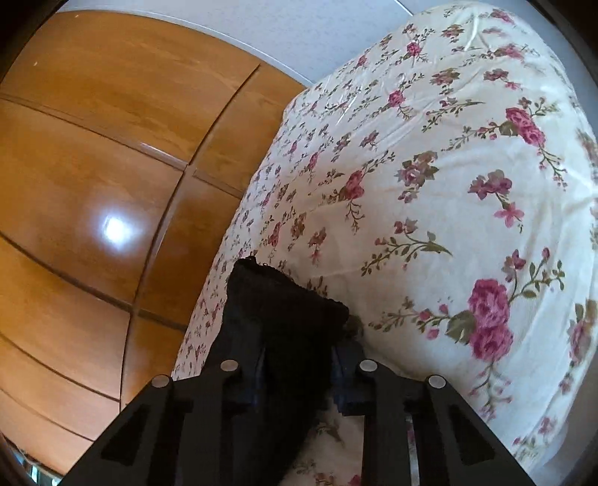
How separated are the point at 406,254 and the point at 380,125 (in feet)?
0.413

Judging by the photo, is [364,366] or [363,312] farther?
[363,312]

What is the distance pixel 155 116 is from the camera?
15.72 inches

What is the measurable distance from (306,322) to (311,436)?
6.6 cm

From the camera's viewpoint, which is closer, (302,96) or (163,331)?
(302,96)

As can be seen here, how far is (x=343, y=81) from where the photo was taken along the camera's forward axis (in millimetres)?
270

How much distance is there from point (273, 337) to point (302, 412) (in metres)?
0.045

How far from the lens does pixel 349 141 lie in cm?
19.4

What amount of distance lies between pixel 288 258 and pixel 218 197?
39.8 cm

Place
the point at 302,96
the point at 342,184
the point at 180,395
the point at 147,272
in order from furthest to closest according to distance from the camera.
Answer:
1. the point at 147,272
2. the point at 302,96
3. the point at 342,184
4. the point at 180,395

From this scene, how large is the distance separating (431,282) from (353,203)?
8.4 cm

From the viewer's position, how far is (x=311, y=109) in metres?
0.341

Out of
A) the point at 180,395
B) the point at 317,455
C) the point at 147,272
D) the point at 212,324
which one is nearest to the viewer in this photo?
the point at 180,395

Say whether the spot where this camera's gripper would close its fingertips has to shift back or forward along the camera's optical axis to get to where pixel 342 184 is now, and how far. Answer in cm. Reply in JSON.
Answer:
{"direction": "forward", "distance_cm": 4.4}

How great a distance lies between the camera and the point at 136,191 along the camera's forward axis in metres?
0.429

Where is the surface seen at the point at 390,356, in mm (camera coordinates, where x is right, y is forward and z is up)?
(40, 85, -41)

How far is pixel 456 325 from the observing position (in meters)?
0.067

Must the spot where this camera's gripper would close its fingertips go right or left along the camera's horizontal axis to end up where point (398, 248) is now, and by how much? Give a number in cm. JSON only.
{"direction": "right", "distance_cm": 4.9}

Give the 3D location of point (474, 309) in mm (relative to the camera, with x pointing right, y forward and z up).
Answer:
(64, 63, -18)

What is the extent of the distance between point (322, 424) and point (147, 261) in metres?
0.542

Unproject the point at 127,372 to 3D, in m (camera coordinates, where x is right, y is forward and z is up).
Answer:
(-0.504, 0.489, -0.337)

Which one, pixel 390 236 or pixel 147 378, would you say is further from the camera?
pixel 147 378

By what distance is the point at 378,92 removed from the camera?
0.593ft

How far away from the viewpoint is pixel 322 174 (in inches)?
8.41

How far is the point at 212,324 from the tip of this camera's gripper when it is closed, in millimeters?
247

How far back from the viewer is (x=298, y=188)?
25.5cm

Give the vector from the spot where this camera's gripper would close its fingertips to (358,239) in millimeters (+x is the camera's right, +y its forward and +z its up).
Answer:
(36, 2, 49)
